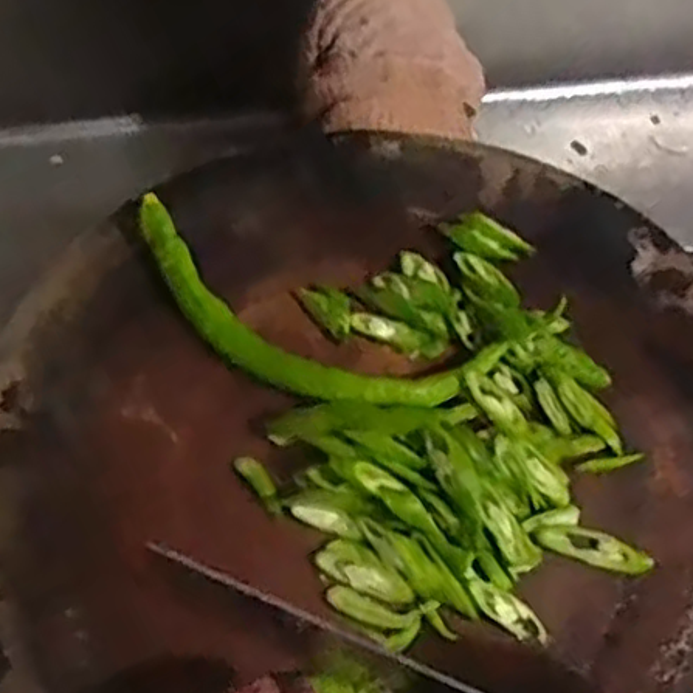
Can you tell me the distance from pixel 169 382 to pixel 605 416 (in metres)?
0.221

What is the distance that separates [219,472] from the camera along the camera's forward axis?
1.497 ft

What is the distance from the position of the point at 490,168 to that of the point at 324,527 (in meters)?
0.230

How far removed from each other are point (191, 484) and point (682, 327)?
27.1 cm

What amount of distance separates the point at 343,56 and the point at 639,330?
0.257 metres

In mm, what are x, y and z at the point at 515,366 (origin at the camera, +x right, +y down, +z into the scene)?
(86, 10, 476)

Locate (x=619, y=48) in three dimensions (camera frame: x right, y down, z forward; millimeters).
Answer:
(280, -306, 957)

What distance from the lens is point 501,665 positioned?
42.4 centimetres

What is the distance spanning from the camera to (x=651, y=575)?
449 millimetres

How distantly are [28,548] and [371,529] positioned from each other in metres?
0.164

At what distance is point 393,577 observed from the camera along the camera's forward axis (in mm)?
438

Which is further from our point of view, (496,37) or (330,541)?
(496,37)

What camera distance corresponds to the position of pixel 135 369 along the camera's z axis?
0.476 meters

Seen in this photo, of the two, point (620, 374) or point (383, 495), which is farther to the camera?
point (620, 374)

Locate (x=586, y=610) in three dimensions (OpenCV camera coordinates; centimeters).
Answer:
(11.3, 12.4, 44.0)

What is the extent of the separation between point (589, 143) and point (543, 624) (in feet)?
1.876

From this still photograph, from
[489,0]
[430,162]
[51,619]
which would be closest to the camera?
[51,619]

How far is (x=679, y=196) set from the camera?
874mm

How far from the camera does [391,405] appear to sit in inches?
17.85

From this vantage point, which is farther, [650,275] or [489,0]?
[489,0]

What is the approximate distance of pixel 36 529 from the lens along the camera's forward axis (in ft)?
1.436

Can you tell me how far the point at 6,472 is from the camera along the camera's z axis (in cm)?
44.8

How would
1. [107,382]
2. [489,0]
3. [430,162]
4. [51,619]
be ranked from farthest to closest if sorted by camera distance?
[489,0]
[430,162]
[107,382]
[51,619]
